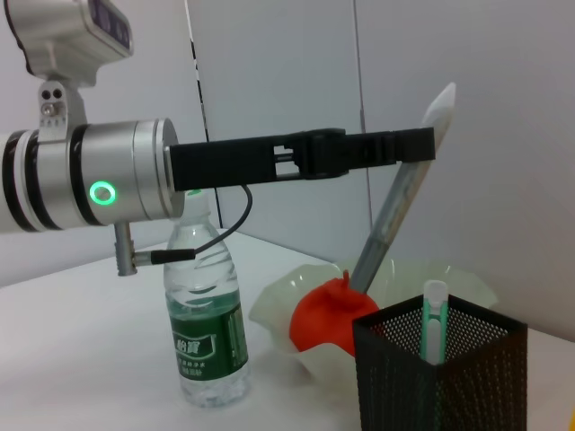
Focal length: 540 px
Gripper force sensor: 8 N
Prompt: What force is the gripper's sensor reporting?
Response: The gripper force sensor reads 8 N.

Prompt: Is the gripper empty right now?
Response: No, it's holding something.

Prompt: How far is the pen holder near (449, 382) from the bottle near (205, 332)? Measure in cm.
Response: I'd say 21.3 centimeters.

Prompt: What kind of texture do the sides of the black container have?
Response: A fine mesh

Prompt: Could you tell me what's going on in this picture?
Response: A silver and black robot arm with a gripper reaches over a white table, holding a long, pale object. Below it are a clear water bottle, a wavy-edged pale bowl with a red item in it, and a black holder with something green and white inside. Plain, light-coloured panels stand behind them.

